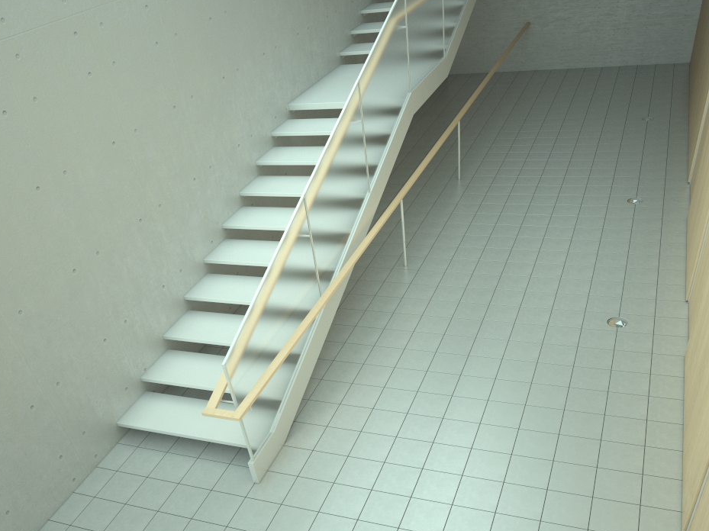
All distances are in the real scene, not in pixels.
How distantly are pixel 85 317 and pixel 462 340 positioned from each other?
3506mm

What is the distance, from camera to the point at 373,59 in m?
7.04

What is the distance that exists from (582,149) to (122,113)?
23.7ft

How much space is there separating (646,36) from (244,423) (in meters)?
12.4

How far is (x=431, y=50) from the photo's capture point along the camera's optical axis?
29.1ft

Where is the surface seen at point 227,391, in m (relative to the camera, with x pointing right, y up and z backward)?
(-1.13, -1.10, -5.72)

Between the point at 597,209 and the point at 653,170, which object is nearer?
the point at 597,209

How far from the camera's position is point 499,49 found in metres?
15.1

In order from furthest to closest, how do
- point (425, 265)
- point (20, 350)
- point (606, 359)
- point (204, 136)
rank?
point (425, 265), point (204, 136), point (606, 359), point (20, 350)

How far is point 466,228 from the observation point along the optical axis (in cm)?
883

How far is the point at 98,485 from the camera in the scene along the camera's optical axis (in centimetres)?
524

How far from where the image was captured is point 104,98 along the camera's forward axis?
5761 millimetres

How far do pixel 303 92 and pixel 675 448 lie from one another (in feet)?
20.8

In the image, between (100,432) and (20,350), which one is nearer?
(20,350)

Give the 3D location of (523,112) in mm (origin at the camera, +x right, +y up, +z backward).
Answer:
(2966, 2559, -12723)

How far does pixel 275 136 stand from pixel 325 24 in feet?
6.95

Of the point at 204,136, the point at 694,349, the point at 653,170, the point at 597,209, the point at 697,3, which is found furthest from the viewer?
the point at 697,3

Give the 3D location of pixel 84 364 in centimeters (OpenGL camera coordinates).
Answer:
(-227, -80, -540)

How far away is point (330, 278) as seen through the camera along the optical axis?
20.7ft

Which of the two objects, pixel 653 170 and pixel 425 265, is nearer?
pixel 425 265

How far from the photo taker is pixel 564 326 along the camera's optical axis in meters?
6.55

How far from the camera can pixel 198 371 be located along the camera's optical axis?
6.02 metres

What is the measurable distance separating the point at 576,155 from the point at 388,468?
7.05 meters
